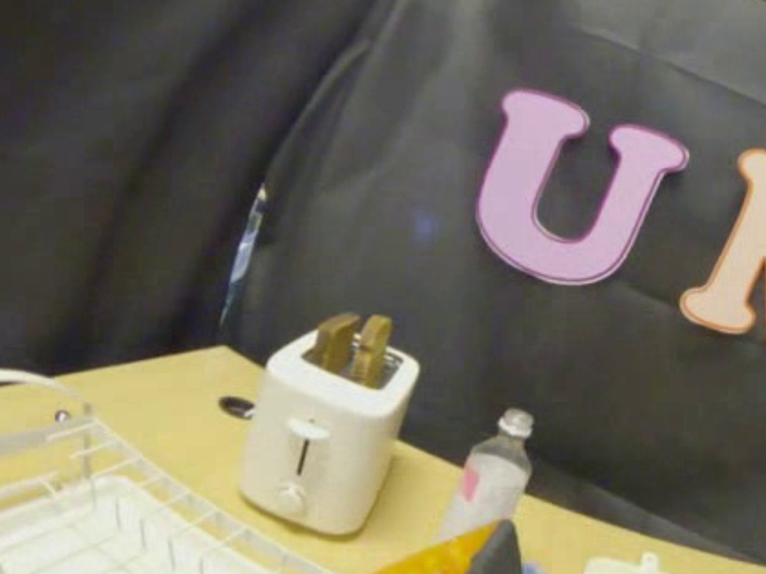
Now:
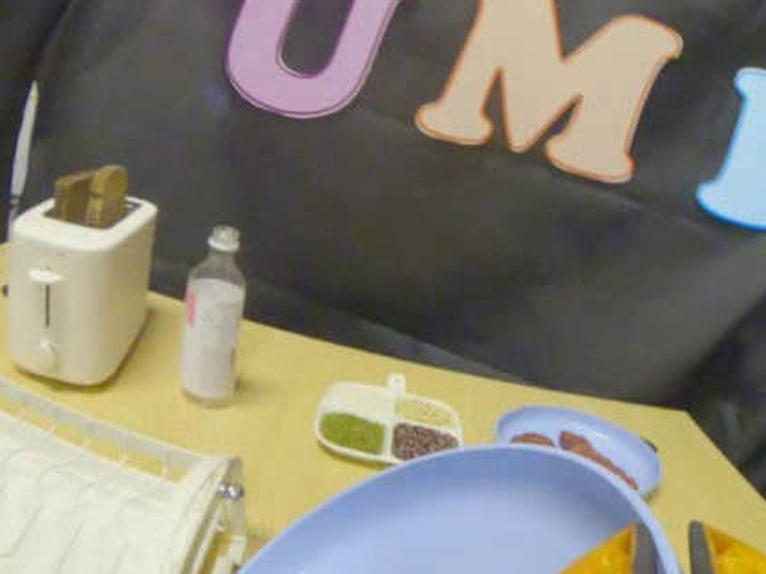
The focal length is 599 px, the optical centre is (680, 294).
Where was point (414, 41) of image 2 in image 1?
[679, 218]
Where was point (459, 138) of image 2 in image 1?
[722, 326]
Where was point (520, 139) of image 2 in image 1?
out of view
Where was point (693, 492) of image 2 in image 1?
out of view
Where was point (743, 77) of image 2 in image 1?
out of view
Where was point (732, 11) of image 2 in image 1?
out of view
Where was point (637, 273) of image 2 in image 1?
out of view
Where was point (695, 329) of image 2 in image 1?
out of view
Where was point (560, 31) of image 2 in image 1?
out of view
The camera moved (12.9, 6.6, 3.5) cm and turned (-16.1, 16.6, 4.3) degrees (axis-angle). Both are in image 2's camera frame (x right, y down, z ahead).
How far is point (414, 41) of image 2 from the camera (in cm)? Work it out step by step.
Match in image 1: (679, 218)
Lens distortion: too large to triangulate
Depth ≈ 75.6 cm
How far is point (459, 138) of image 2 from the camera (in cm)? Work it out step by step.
Match in image 1: (722, 326)
Lens distortion: too large to triangulate
Depth ≈ 81.4 cm
